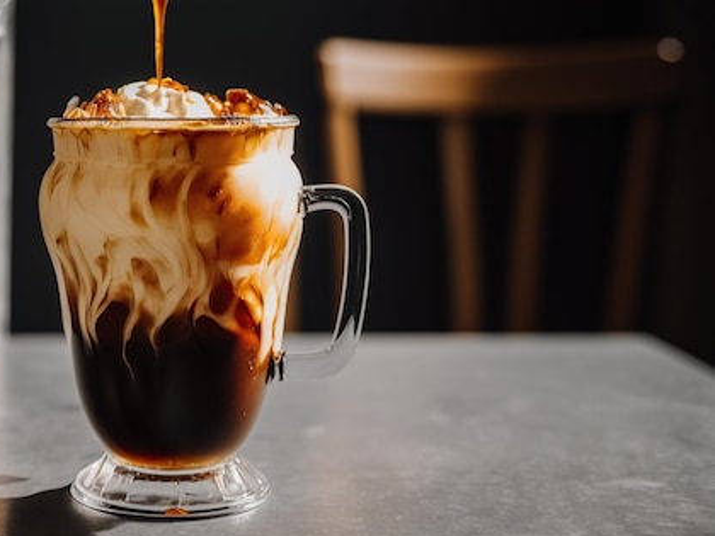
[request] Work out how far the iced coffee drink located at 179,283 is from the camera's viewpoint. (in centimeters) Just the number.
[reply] 72.6
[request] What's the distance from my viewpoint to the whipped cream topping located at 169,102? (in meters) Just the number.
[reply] 0.730
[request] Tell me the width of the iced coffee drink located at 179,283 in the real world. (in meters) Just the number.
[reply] 0.104
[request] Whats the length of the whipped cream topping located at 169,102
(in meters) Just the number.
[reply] 0.073
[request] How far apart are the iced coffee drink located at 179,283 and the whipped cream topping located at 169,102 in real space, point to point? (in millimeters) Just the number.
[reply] 61
